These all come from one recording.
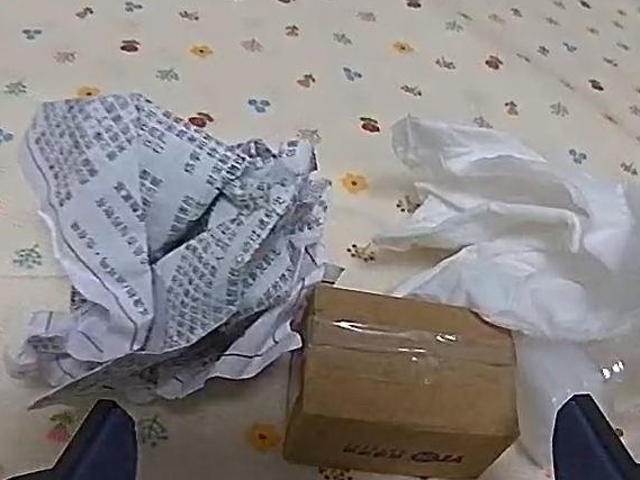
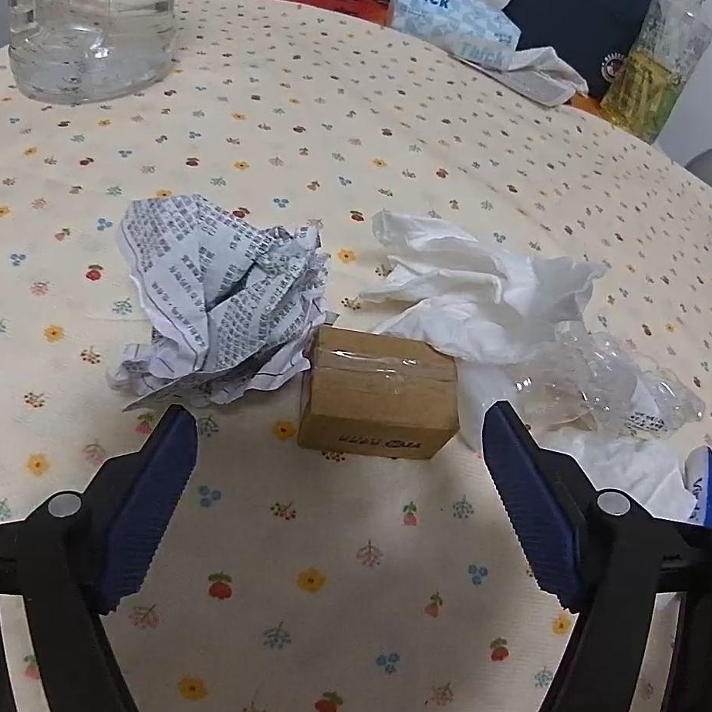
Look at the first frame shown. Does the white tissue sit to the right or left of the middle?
right

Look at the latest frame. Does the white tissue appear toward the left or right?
right

